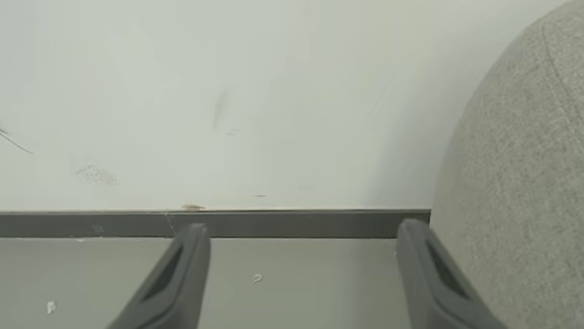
The dark skirting board at (46, 224) — depth in cm? No need to be exact. Don't use digits.
sixty centimetres
How far into the scene is the spot at pixel (258, 238), counting from the camera in cm? No need to be exact. Don't use digits.
fifty-six centimetres
Find the distance between the spot at pixel (384, 273) and the camera. Use cm. No need to be exact. Don't use digits.
fifty centimetres
How far from the camera would you say the spot at pixel (319, 314) is in cm? No need to be exact. Don't use digits.
forty-eight centimetres
The spot at pixel (319, 314) is how far from the dark skirting board at (46, 224) in cm? No need to be exact. Don't use digits.
thirty-seven centimetres
I'd like the distance from the camera to the spot at pixel (7, 214). Use cm. No need to be exact. Don't use digits.
sixty centimetres
does the spot at pixel (446, 47) exceed 20 centimetres in distance from the camera
yes
From the camera, how far is the spot at pixel (147, 78) in cm? No need to be exact. Don't use digits.
forty-three centimetres
